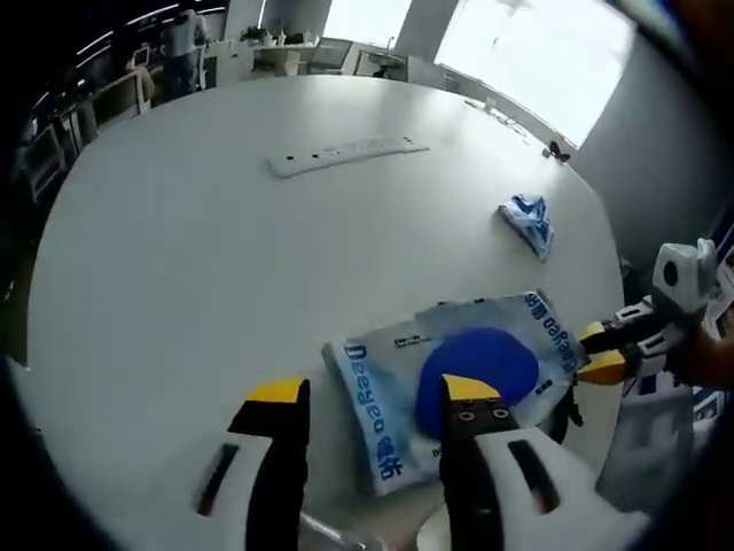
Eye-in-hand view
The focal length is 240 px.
farther one between the spot at pixel x=427, y=293 and the spot at pixel x=548, y=231 = The spot at pixel x=548, y=231
sensor-to-spot at pixel x=523, y=105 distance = 158.1 centimetres
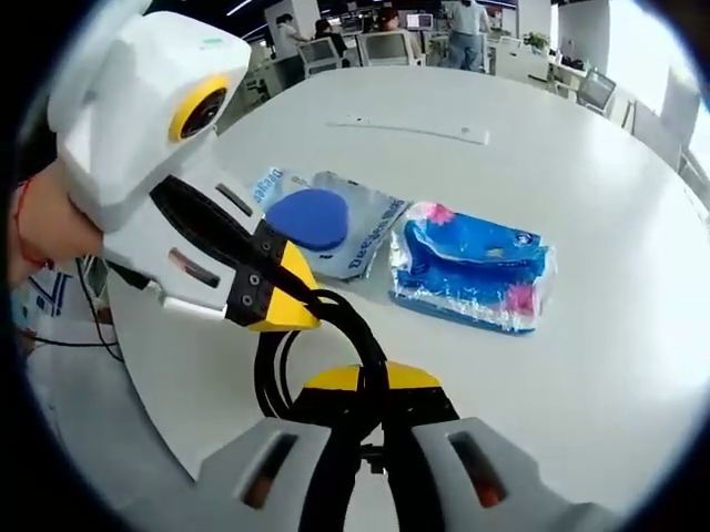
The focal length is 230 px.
farther one between the spot at pixel x=565, y=243 and the spot at pixel x=298, y=132 = The spot at pixel x=298, y=132
sensor-to-spot at pixel x=382, y=275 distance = 21.0 centimetres
